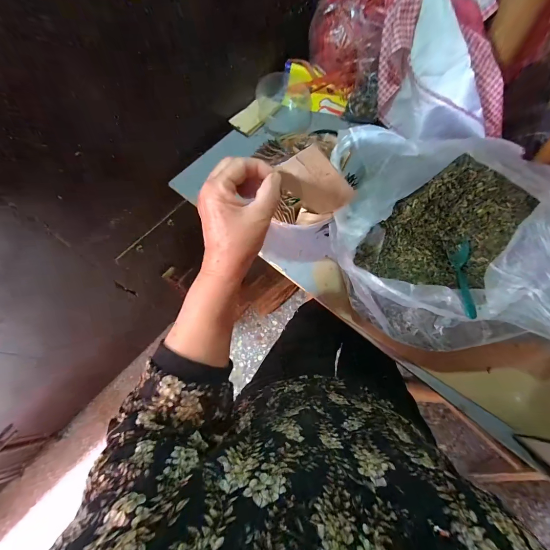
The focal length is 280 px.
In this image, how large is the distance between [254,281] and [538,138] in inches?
34.61

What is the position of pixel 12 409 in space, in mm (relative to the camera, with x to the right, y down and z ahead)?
(-674, 344, 717)

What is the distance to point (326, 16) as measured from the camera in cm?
55.4

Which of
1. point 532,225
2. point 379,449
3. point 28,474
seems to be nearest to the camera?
point 379,449

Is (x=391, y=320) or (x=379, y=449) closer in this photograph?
(x=379, y=449)

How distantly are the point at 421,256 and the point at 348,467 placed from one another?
1.008ft

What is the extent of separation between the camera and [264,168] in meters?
0.270

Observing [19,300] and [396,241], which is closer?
[396,241]

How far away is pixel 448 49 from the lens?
0.474 m

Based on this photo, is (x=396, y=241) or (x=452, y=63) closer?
(x=396, y=241)

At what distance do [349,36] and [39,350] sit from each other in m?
1.067

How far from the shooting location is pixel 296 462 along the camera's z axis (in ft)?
0.638

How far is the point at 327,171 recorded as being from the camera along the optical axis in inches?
11.02

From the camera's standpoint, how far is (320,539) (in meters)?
0.152

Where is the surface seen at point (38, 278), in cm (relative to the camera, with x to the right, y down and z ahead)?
(-66.2, 1.0, 78.0)

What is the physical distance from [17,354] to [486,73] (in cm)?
118.6

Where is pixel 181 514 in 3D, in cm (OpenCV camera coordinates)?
(-5.1, 13.1, 15.2)

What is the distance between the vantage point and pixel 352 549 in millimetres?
153

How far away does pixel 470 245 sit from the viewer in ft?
1.437

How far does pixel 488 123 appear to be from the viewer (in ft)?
1.771

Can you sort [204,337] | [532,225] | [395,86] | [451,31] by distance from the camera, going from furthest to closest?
1. [395,86]
2. [451,31]
3. [532,225]
4. [204,337]

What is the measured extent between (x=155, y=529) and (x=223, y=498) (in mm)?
39

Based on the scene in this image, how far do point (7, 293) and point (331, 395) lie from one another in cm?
81.9
